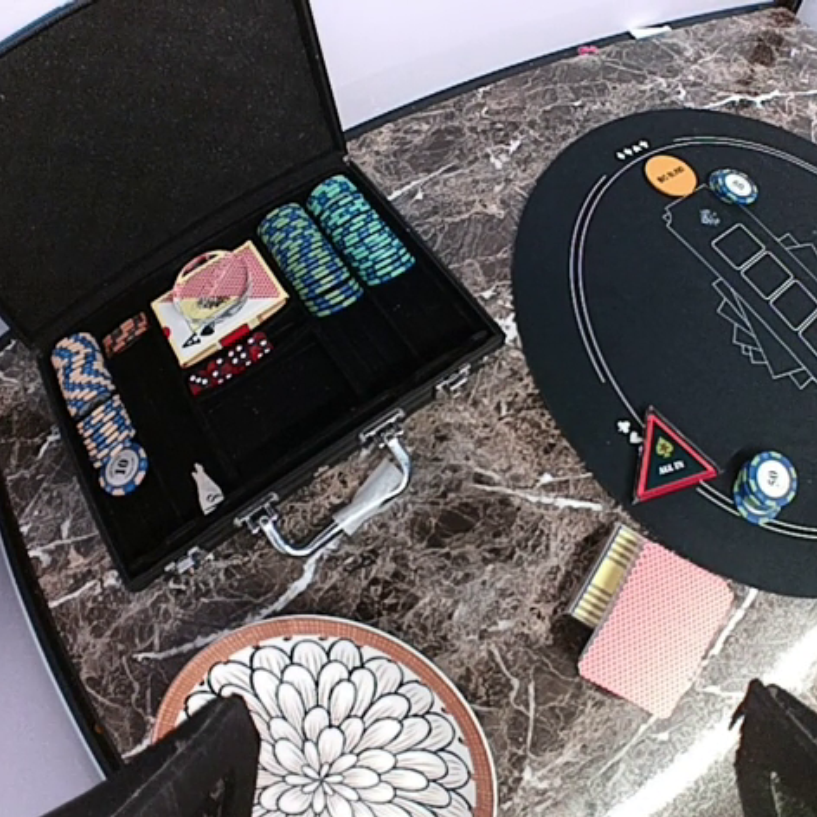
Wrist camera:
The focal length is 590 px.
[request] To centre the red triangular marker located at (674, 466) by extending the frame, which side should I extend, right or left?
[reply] right
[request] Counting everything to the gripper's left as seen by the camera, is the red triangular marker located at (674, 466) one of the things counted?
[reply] no
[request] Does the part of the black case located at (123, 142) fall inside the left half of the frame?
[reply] yes
